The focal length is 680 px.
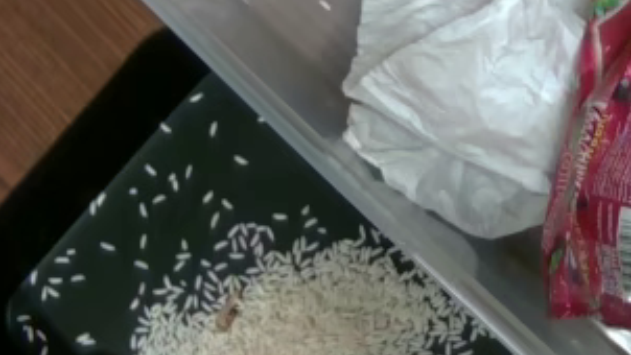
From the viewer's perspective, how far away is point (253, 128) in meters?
0.32

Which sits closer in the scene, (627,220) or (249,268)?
(627,220)

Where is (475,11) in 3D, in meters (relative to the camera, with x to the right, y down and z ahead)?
(0.057, -0.060, 0.236)

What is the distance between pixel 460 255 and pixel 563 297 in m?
0.06

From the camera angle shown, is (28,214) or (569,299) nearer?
(569,299)

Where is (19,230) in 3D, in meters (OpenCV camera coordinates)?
(-0.125, 0.023, 0.327)

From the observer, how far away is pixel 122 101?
30.6cm

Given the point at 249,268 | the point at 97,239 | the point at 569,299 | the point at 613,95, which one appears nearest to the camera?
the point at 569,299

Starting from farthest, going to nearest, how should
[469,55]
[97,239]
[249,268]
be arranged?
[97,239] > [249,268] > [469,55]

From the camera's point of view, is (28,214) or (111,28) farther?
(111,28)

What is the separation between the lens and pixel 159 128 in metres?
0.34

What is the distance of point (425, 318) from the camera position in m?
0.29

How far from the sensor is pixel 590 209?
220 millimetres

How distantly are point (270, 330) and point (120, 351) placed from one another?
7.3 centimetres

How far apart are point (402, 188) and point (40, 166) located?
0.16 meters

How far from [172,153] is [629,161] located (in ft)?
0.68

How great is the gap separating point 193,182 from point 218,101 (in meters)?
0.04

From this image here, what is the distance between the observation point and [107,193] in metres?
0.34

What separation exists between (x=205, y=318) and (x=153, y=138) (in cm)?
8.6

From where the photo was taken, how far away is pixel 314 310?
308mm

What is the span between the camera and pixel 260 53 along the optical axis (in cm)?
29.6

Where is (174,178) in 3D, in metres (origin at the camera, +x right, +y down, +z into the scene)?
(-0.062, 0.000, 0.333)

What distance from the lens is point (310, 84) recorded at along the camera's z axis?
30.0 centimetres
